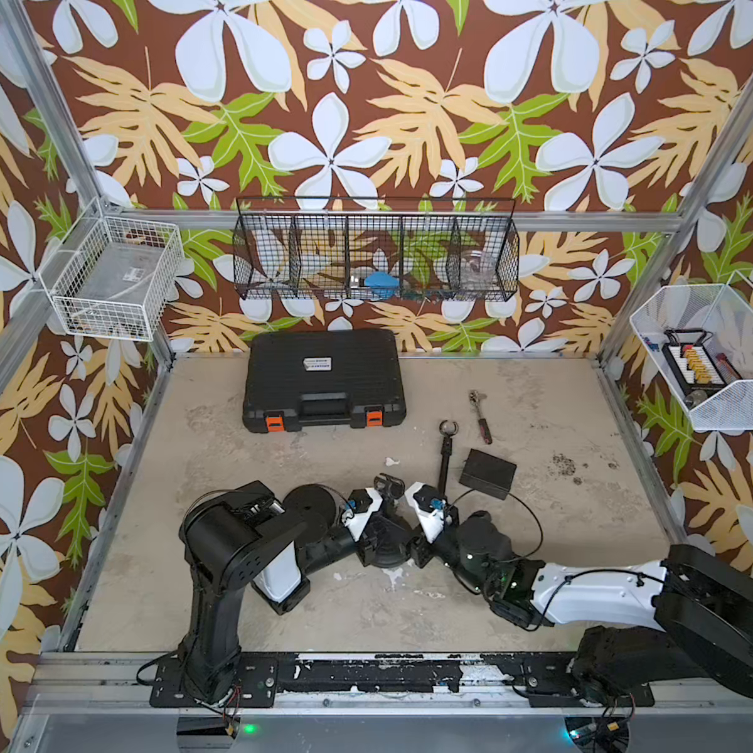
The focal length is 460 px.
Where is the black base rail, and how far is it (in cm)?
(208, 685), 64.0 cm
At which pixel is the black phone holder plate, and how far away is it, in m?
(490, 475), 0.960 m
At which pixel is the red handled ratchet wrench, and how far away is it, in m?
(474, 396), 1.120 m
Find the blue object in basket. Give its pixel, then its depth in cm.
(383, 285), 96.5 cm
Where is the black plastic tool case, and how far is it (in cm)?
(294, 378), 108.7 cm
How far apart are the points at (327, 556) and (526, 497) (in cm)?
45.7
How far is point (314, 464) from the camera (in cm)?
102.5
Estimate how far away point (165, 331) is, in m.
1.212
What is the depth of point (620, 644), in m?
0.613
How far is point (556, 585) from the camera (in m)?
0.592
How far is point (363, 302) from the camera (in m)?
1.148
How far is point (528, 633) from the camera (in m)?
0.811
